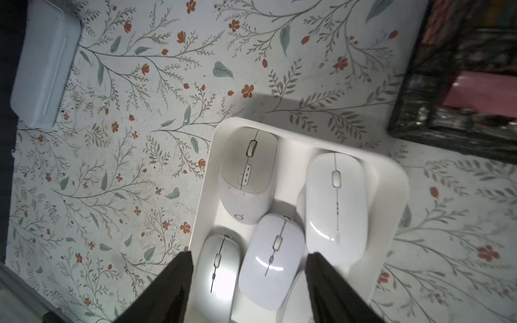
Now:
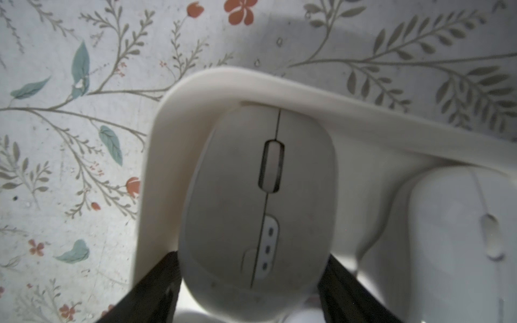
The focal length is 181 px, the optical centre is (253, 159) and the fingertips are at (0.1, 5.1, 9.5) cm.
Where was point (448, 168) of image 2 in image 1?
[326, 153]
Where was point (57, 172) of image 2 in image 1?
[172, 156]
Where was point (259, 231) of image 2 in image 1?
[244, 169]
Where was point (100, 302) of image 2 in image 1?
[180, 220]
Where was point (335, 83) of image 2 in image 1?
[284, 118]
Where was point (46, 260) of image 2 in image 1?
[161, 197]
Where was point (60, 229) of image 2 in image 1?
[169, 182]
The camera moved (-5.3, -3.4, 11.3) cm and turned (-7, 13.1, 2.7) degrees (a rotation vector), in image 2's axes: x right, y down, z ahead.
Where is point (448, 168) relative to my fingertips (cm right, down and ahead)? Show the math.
Same point in image 1: (326, 153)
Lens distortion: small
With the camera's turn undone = (326, 153) rotated by (7, -13.1, -2.7) degrees = (281, 129)
Disparity in x = 281 − 448 = -167 px
Pixels from centre = 281 − 253 = 28 px
Depth = (focal length × move right − pixels from centre × move ahead) ÷ disparity = (181 × (-5.3) − 28 × 11.3) ÷ (-167) = (-959.3 − 316.4) ÷ (-167) = -1275.7 ÷ (-167) = 7.6 cm
Right of the camera = (x − centre x) × depth ÷ focal length = (448 − 253) × 7.6 ÷ 181 = 8.2 cm
Down from the camera = (y − centre y) × depth ÷ focal length = (168 − 159) × 7.6 ÷ 181 = 0.4 cm
From the fingertips = (right, down, depth) − fingertips = (8.2, 0.4, 7.6) − (0.1, 5.1, 9.5) = (8.1, -4.7, -1.9) cm
If I closed now, would that point be between the fingertips? no
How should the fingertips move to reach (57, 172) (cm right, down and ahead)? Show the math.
Same point in image 1: (172, 156)
Lens distortion: small
With the camera's turn undone = (172, 156) rotated by (7, -13.1, -2.7) degrees = (114, 137)
Disparity in x = 114 − 57 = 57 px
Pixels from centre = 114 − 253 = -139 px
Depth = (focal length × move right − pixels from centre × move ahead) ÷ disparity = (181 × (-5.3) − (-139) × 11.3) ÷ 57 = (-959.3 − (-1570.7)) ÷ 57 = 611.4 ÷ 57 = 10.7 cm
Right of the camera = (x − centre x) × depth ÷ focal length = (57 − 253) × 10.7 ÷ 181 = -11.6 cm
Down from the camera = (y − centre y) × depth ÷ focal length = (172 − 159) × 10.7 ÷ 181 = 0.8 cm
From the fingertips = (right, down, depth) − fingertips = (-11.6, 0.8, 10.7) − (0.1, 5.1, 9.5) = (-11.7, -4.3, 1.2) cm
If I closed now, would that point be between the fingertips? no
